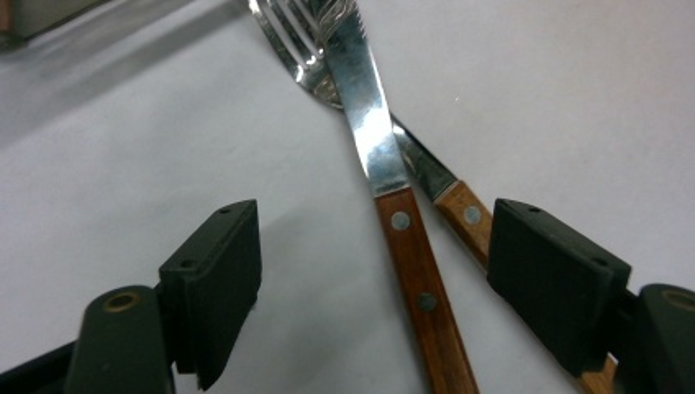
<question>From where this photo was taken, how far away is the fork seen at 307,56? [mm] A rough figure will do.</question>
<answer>124 mm</answer>
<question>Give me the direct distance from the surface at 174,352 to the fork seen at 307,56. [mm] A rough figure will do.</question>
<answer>99 mm</answer>
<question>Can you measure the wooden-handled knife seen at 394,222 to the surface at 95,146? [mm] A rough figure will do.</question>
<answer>100 mm</answer>
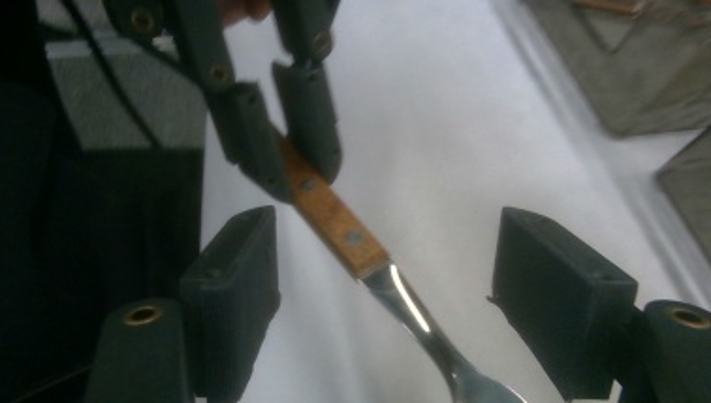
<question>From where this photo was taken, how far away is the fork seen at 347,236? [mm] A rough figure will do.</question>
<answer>133 mm</answer>
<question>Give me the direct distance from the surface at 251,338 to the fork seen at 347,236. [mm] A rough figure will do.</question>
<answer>58 mm</answer>
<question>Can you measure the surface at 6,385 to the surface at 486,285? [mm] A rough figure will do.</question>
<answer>214 mm</answer>
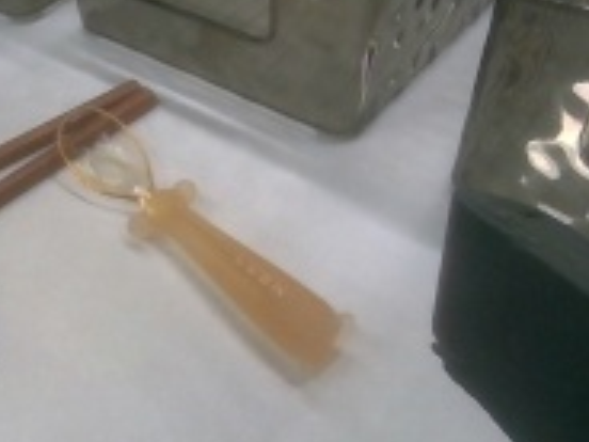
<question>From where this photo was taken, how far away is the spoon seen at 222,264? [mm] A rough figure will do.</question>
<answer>224 mm</answer>
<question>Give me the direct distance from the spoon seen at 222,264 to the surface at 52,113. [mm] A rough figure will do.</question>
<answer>110 mm</answer>
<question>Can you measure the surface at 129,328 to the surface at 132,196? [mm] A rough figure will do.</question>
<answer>56 mm</answer>
